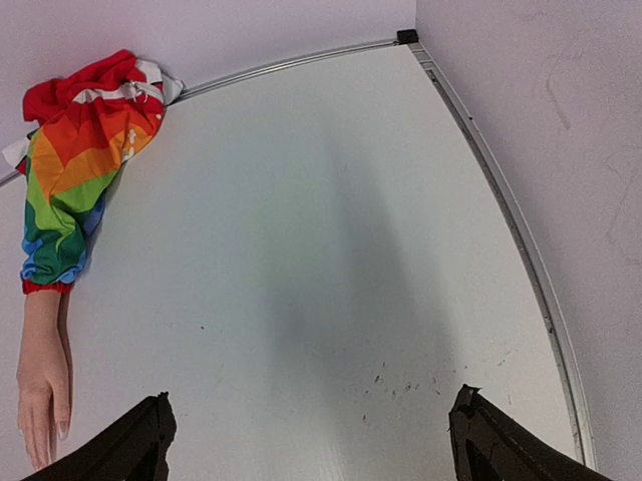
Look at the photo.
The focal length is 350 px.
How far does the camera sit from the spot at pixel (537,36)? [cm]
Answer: 22.0cm
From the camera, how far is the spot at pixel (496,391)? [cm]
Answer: 23.7cm
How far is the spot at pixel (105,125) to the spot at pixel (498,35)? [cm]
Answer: 46.0cm
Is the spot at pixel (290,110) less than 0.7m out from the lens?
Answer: yes
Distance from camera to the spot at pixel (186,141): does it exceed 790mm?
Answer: no
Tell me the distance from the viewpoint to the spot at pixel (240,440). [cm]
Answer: 25.2cm
